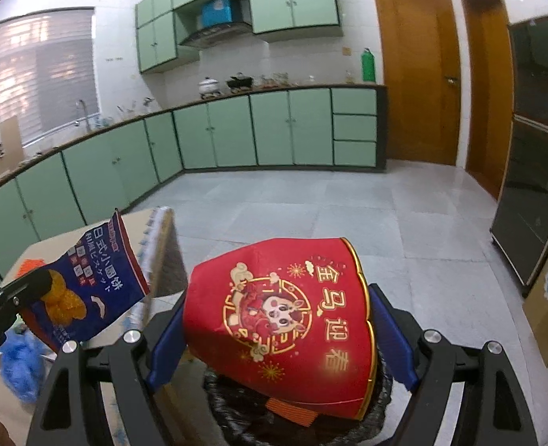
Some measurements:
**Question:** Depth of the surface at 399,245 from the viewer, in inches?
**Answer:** 42.4 inches.

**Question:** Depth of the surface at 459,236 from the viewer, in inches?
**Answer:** 41.2 inches.

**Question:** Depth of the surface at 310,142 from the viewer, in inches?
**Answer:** 78.9 inches.

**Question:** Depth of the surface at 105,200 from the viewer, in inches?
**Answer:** 64.7 inches.

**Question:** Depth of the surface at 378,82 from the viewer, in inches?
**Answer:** 76.7 inches.

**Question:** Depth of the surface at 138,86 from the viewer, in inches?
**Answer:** 88.0 inches.

